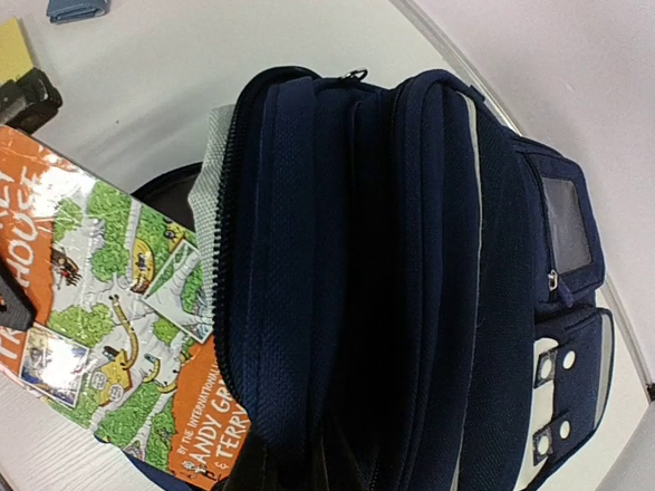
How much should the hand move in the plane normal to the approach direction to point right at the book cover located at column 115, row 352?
9.8 cm to the left and 4.6 cm down
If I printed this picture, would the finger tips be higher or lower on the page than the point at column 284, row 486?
higher
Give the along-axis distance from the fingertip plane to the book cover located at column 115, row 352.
around 7.0 cm
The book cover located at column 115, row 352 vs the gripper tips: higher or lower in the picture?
higher
